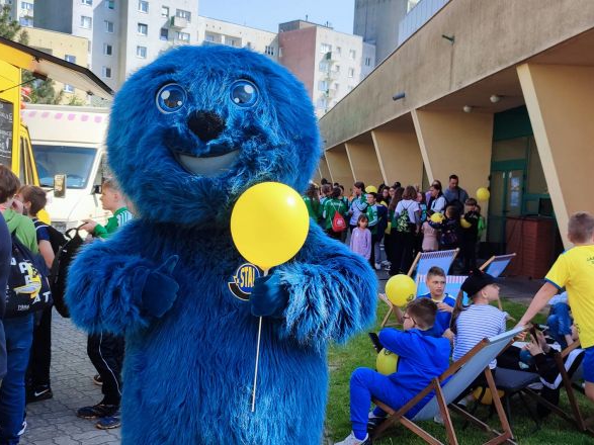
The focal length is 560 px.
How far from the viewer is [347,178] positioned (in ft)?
96.9

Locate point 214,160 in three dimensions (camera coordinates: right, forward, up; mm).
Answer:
(-305, 2062, 229)

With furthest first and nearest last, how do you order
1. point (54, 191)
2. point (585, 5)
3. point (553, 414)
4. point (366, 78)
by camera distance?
point (366, 78) → point (54, 191) → point (585, 5) → point (553, 414)

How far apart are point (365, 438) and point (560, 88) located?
650 cm

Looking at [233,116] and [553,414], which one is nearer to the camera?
[233,116]

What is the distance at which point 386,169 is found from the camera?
18003 mm

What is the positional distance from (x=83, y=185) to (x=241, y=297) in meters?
8.21

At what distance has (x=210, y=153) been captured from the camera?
2036 millimetres

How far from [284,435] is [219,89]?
1340mm

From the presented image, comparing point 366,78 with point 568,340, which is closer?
point 568,340

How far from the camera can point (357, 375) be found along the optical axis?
12.8 ft

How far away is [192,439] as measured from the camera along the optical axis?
208 centimetres

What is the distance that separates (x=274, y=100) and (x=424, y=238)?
8.84 m

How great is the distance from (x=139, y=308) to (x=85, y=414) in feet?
8.57

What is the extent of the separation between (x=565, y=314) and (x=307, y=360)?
149 inches

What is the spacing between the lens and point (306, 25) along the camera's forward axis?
226 ft

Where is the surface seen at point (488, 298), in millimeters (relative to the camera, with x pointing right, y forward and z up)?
(1625, 4742, -649)

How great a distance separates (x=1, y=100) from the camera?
664cm

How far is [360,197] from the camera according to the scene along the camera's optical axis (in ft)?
40.1

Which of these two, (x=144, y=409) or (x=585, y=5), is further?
(x=585, y=5)

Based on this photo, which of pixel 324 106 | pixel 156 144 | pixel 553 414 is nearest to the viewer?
pixel 156 144

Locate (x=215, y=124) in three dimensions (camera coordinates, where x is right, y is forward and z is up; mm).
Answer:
(-295, 2023, 352)

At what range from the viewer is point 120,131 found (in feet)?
7.15
